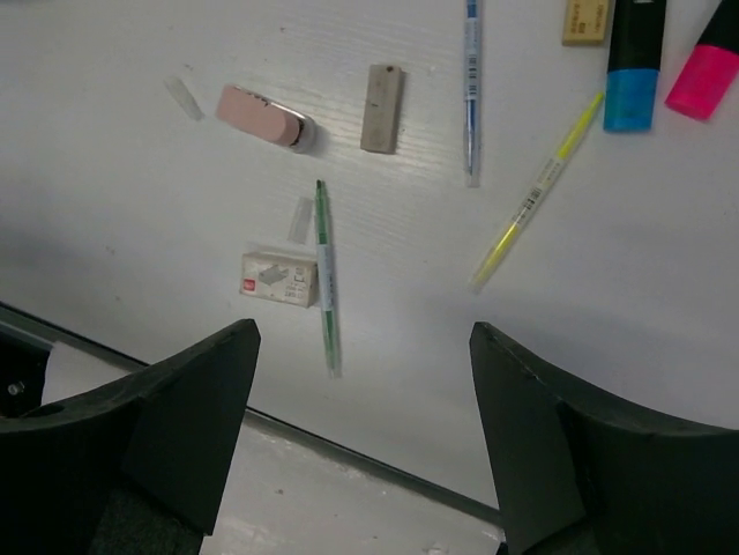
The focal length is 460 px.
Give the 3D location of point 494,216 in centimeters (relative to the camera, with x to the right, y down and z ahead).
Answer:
(7.5, -3.8, 29.7)

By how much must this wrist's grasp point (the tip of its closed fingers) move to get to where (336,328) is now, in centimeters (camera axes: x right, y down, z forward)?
(-2.6, 2.1, 18.7)

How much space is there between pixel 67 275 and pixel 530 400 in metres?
0.419

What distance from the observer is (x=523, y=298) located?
30.1 cm

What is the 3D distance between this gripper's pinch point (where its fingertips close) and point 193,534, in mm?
72

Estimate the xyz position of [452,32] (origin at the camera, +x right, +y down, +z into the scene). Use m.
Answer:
(0.046, -0.153, 0.285)

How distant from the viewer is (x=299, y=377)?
1.147 ft

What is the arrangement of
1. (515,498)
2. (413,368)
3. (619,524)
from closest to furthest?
(619,524) → (515,498) → (413,368)

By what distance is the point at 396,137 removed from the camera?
0.303 metres

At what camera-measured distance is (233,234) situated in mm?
342

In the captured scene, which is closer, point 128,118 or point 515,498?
point 515,498

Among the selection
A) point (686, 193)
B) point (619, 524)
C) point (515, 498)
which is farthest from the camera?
point (686, 193)

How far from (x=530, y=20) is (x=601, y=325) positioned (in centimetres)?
19.6

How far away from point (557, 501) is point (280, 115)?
0.260 meters

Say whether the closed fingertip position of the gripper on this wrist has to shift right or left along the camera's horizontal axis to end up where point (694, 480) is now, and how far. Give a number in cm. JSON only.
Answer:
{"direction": "right", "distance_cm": 4.0}

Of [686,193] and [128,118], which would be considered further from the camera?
[128,118]

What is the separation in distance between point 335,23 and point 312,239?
14.6cm

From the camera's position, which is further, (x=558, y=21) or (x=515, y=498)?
(x=558, y=21)

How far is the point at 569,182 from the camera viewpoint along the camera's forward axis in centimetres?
28.3

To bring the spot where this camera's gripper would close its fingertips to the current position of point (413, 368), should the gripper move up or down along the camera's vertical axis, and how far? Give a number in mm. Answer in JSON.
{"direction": "down", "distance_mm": 49}

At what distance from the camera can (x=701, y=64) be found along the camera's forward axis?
0.810 ft

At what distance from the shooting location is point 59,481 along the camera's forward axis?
2.35 inches

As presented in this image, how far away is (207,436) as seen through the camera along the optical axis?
4.29 inches

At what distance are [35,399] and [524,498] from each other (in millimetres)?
464

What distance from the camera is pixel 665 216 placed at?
27.4 cm

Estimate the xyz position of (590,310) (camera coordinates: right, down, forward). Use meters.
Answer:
(0.137, 0.023, 0.293)

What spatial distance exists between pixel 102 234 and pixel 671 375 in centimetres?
43.5
